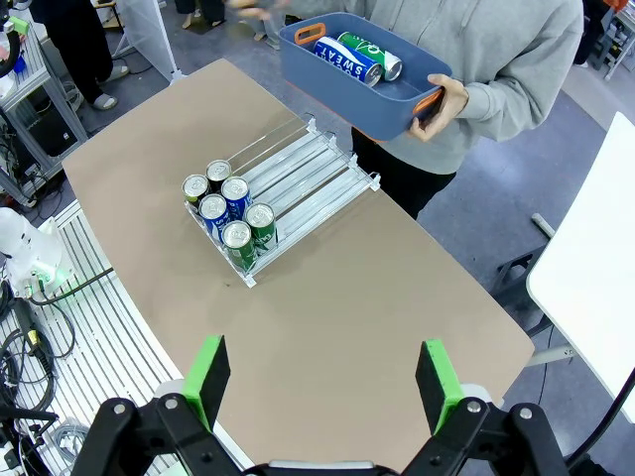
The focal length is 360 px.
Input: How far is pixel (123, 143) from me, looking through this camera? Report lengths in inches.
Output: 33.3 inches
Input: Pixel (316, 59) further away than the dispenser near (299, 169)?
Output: no
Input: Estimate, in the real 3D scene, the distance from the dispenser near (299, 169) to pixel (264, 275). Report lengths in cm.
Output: 27.0 centimetres
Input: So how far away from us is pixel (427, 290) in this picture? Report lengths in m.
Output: 0.728 metres
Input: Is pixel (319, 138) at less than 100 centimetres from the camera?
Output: yes
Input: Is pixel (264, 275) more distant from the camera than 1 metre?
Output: no
